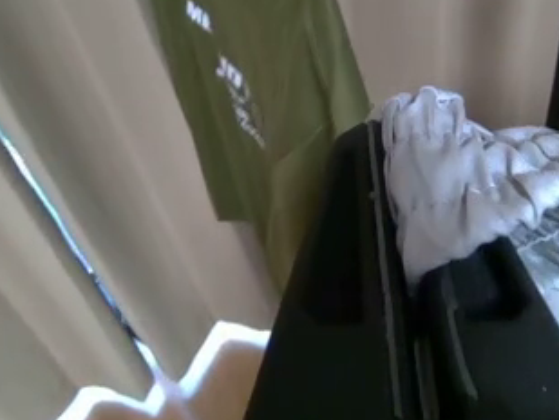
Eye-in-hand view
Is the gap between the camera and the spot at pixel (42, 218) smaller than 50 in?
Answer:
yes
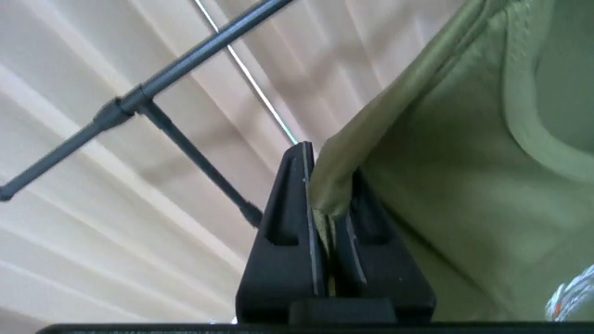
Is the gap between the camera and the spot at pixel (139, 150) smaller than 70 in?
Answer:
yes
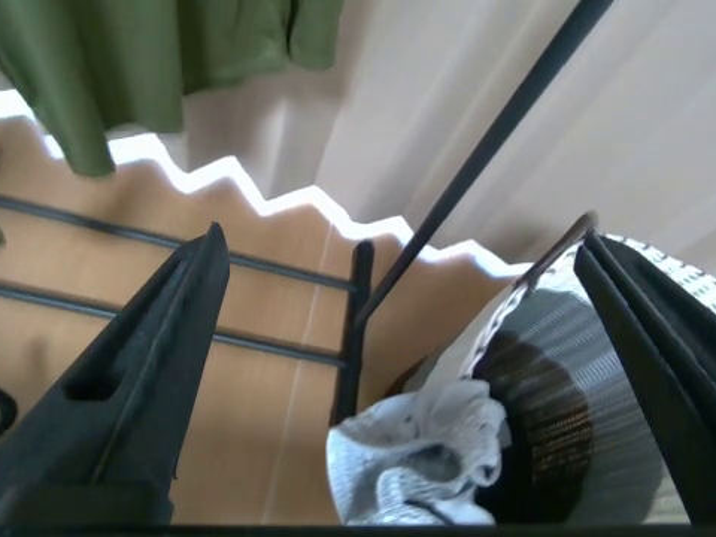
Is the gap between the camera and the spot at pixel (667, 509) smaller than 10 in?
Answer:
no
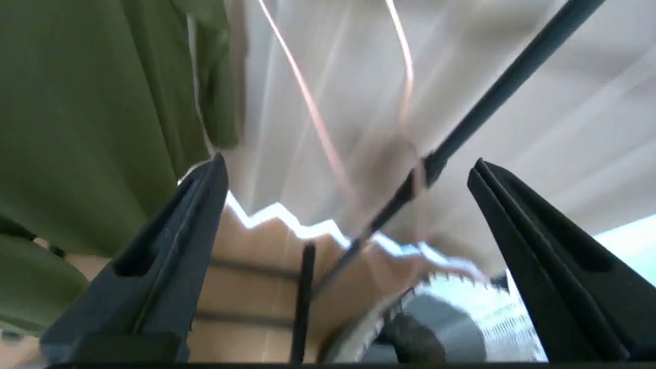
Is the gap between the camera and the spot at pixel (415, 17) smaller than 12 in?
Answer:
no
